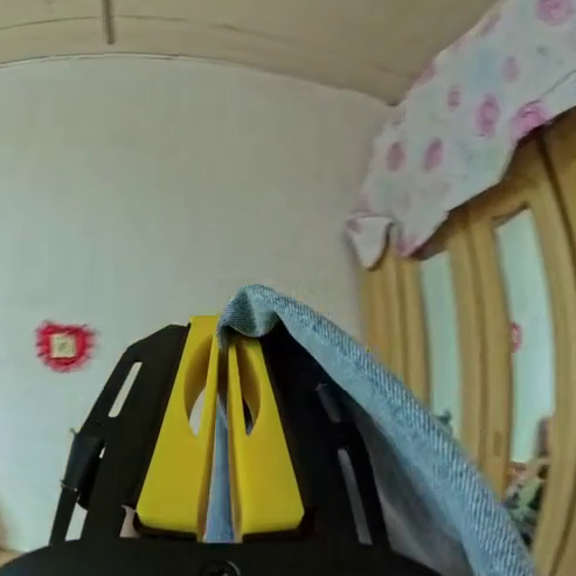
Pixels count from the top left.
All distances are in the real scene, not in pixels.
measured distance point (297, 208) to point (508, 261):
0.86 m.
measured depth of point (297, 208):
1.43 m.
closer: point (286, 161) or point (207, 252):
Point (207, 252).
